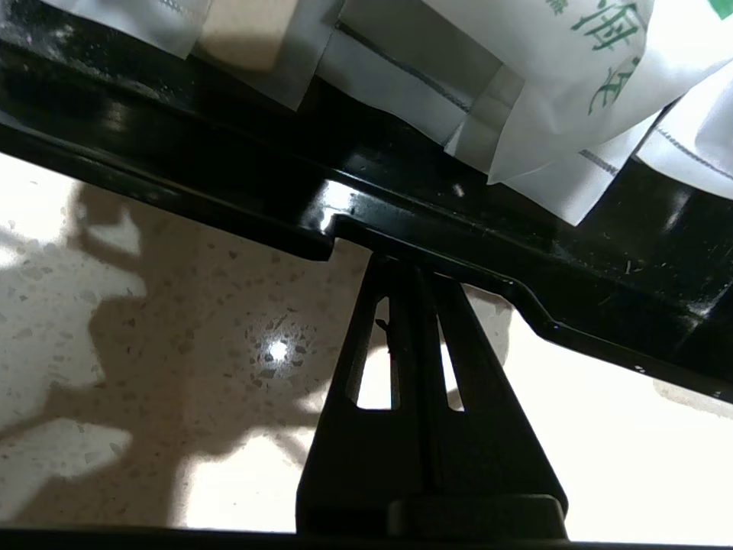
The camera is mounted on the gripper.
<question>does the camera sit more than 60 millimeters from point (540, 266)</question>
<answer>Yep.</answer>
<question>What's the distance from my viewpoint to point (41, 484)? Tell me briefly.</question>
<answer>Depth: 174 millimeters.</answer>
<question>If you measured straight from point (630, 266) to point (40, 255) with a ruler, what would you get? Tell me briefly.</question>
<answer>About 169 millimeters.</answer>
<question>What is the depth value of point (14, 354)? Tell me briefly.</question>
<answer>Roughly 151 millimeters.</answer>
<question>What's the depth of point (631, 508) in this frame? Answer in a sentence.</question>
<answer>I'd estimate 209 millimeters.</answer>
<question>i need the depth for point (40, 255)
Answer in a sentence.</question>
<answer>Its depth is about 138 millimeters.</answer>
<question>How distant is point (41, 484) from point (540, 266)? Tell me briefly.</question>
<answer>Close to 184 millimeters.</answer>
<question>Is it more than 100 millimeters from the camera to point (630, 266)?</question>
<answer>Yep.</answer>
